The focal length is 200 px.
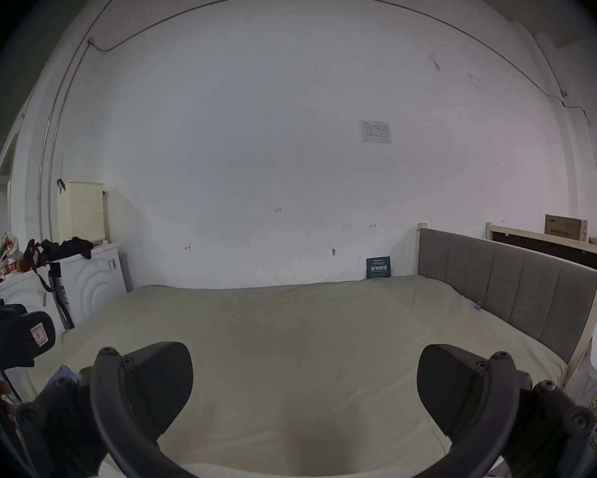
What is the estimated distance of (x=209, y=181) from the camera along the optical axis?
3.947 ft

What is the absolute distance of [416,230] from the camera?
1.262 metres

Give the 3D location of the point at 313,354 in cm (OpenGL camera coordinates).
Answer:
(4.4, -35.9, -56.7)

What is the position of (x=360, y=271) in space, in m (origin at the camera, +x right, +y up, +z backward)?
(0.408, -0.214, -1.289)

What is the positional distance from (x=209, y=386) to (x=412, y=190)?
149.3 cm

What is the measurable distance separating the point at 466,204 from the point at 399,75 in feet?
3.727

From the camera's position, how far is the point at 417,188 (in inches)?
48.37

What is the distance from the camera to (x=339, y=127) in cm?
117.7

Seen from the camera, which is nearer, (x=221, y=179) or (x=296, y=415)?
(x=296, y=415)

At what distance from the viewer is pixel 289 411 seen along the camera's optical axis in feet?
1.183

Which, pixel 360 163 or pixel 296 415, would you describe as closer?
pixel 296 415

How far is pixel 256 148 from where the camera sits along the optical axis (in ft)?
3.889

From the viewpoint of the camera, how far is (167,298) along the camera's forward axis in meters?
1.009

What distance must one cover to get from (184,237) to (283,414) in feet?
4.004

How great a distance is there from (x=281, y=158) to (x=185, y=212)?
2.341 ft

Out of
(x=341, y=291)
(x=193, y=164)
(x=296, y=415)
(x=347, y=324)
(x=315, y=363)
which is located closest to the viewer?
(x=296, y=415)

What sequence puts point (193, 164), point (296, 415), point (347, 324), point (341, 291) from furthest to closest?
point (193, 164)
point (341, 291)
point (347, 324)
point (296, 415)

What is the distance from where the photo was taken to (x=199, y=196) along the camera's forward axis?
1213 mm

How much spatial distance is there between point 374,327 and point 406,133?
4.182 ft

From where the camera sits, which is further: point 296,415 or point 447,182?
point 447,182

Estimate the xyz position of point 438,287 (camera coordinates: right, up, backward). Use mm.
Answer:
(715, -244, -864)

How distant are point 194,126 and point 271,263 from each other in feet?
3.504

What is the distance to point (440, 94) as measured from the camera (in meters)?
1.131
